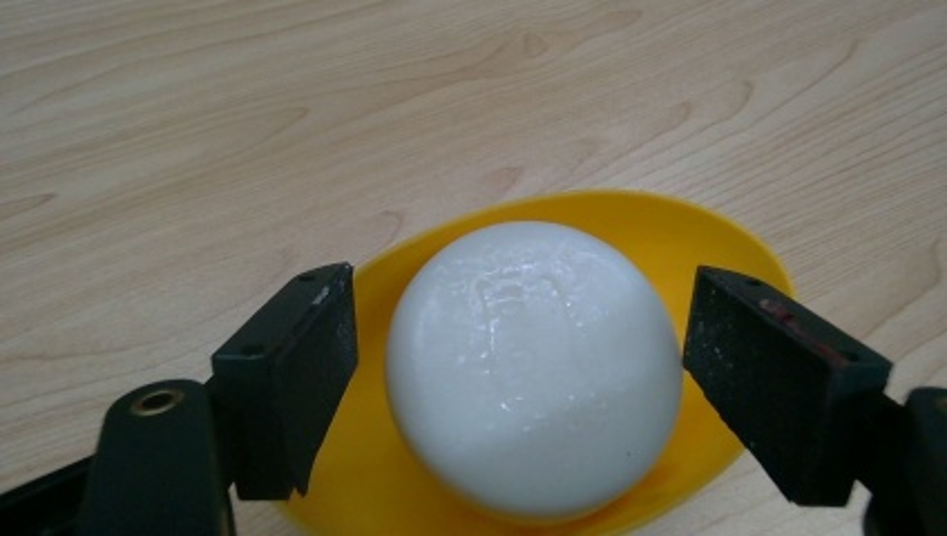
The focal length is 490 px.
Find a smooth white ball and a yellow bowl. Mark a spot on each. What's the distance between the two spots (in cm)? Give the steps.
Smooth white ball: pixel (534, 356), depth ≈ 9.8 cm
Yellow bowl: pixel (376, 494), depth ≈ 10.6 cm
Offset in the image plane ≈ 4.7 cm
Depth offset = 10.6 - 9.8 = 0.8 cm
Total distance = √(offset in the image plane² + depth offset²) = √(4.7² + 0.8²) = 4.8 cm
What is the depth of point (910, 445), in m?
0.059
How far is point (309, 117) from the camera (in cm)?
19.9
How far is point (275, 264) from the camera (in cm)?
17.3
